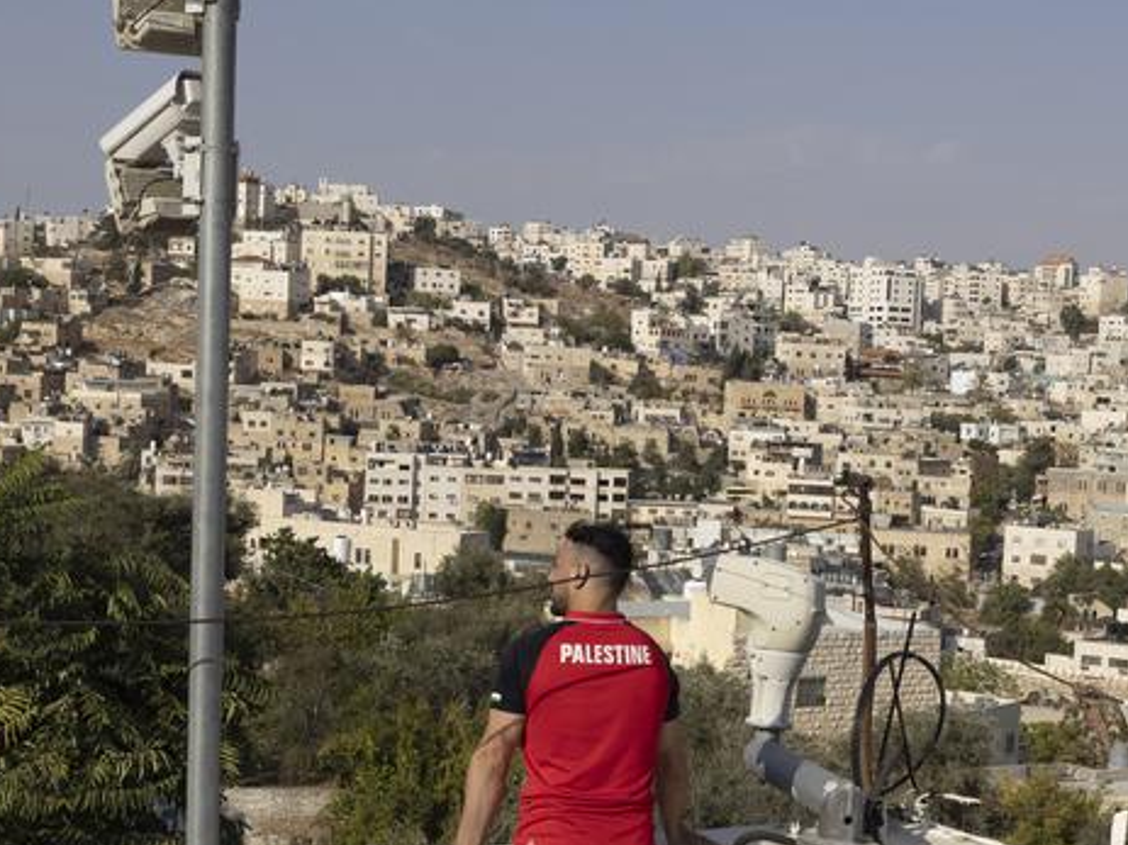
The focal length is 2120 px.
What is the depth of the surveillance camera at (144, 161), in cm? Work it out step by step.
Edges: (177, 71), (177, 229)
Real size ~ 22.5 cm
Apparent size = 229 - 71 = 158 px
Distance from the camera = focal length * real size / apparent size = 2120 * 22.5 / 158 = 301.9 cm
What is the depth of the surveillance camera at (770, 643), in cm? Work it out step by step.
Edges: (763, 558), (763, 731)
Real size ~ 29.1 cm
Apparent size = 731 - 558 = 173 px
Distance from the camera = focal length * real size / apparent size = 2120 * 29.1 / 173 = 356.6 cm
